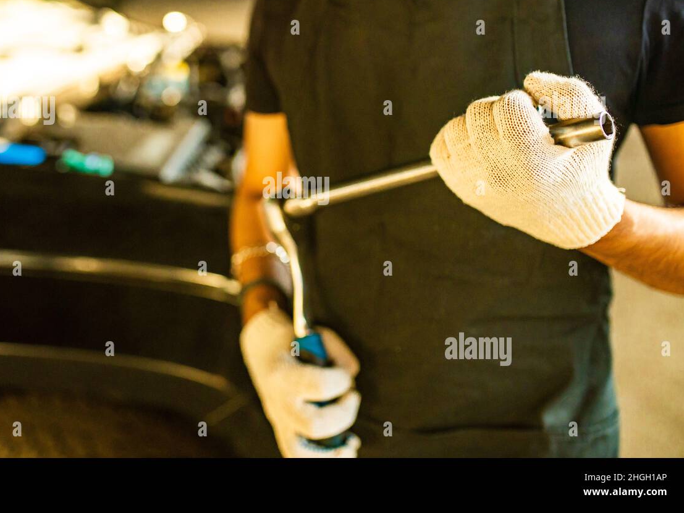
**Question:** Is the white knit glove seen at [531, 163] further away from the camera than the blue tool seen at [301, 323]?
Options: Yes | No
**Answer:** No

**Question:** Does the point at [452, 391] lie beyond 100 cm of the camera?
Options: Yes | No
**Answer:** No

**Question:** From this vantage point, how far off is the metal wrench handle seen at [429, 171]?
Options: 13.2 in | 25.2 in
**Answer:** 25.2 in

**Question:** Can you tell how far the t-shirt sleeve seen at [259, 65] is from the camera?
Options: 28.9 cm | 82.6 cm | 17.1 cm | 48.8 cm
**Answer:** 82.6 cm

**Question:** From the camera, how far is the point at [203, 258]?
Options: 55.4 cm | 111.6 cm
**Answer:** 111.6 cm

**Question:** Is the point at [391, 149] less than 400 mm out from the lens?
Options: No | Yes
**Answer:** No

